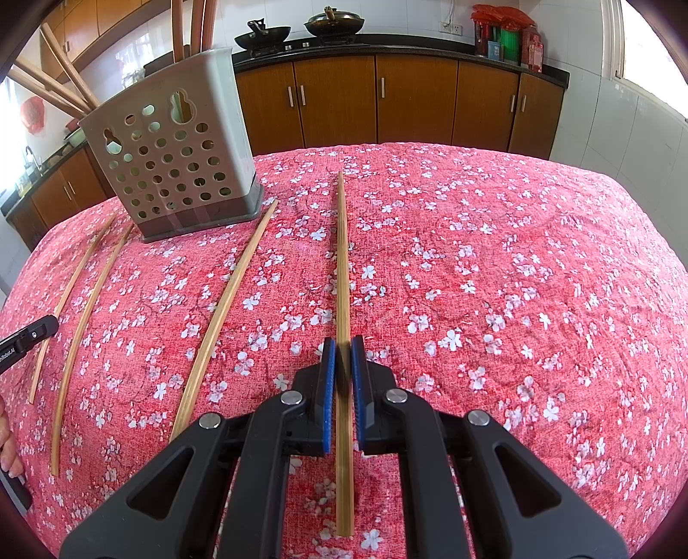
less depth (the surface at (466, 136) vs the surface at (415, 64)) ... surface at (415, 64)
range the surface at (415, 64) to the surface at (419, 349) (metres) ... 1.33
the surface at (419, 349) range from camera (metres) ... 0.13
closer: the surface at (309, 119) or the surface at (180, 281) ... surface at (180, 281)
